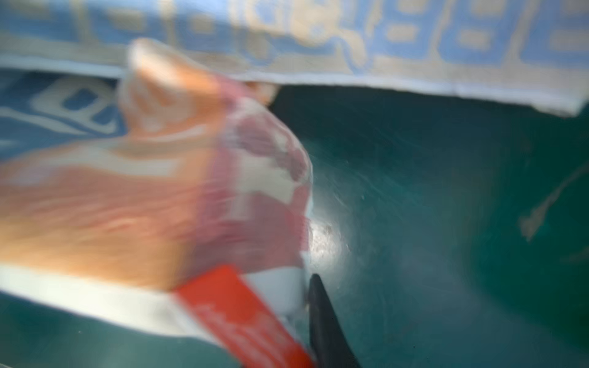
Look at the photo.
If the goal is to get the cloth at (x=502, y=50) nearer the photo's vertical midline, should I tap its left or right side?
Right
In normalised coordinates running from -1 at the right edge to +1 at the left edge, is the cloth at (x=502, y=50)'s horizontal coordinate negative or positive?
Negative
